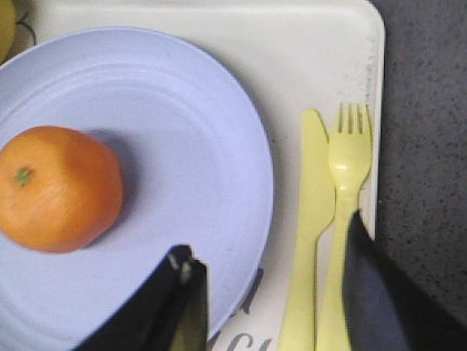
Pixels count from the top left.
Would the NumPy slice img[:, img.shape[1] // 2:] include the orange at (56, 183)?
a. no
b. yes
a
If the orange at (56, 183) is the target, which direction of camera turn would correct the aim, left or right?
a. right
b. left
b
